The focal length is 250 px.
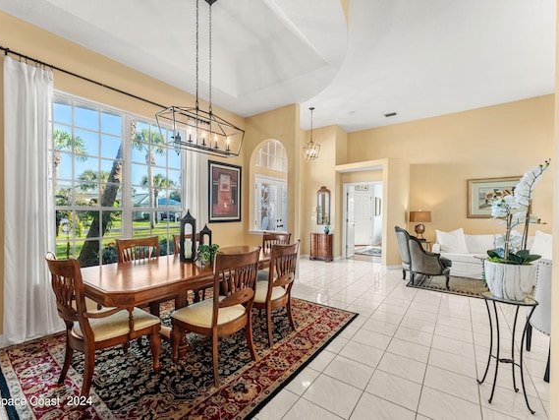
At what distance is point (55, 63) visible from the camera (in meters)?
2.63

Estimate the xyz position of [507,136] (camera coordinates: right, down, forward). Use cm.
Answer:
(487, -158, 562)

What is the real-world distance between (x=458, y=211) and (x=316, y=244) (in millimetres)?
3381

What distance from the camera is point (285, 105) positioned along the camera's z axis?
4.58m

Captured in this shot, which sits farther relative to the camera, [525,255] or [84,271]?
[84,271]

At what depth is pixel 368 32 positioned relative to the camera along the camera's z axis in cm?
329

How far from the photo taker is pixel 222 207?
459 centimetres

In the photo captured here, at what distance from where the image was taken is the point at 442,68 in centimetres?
421

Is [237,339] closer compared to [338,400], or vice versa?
[338,400]

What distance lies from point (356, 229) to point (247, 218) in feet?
18.0

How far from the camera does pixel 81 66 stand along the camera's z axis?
9.25 feet

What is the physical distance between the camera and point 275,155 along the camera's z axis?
6721 mm

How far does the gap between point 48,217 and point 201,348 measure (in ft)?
6.92

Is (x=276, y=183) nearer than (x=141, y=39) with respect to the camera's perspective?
No

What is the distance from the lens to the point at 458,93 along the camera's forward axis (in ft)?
16.9

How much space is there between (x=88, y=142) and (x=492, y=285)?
4.23 meters

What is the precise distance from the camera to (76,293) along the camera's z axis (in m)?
1.54

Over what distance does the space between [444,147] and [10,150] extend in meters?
7.70

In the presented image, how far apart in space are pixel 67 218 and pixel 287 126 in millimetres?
3546

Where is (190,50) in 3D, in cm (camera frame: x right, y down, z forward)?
(-122, -215, 333)

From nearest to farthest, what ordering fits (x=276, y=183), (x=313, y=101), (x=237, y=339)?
(x=237, y=339) < (x=313, y=101) < (x=276, y=183)

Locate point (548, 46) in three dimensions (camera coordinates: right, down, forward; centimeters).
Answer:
(377, -229, 372)

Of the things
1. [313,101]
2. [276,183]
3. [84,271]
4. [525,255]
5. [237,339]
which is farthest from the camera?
[276,183]
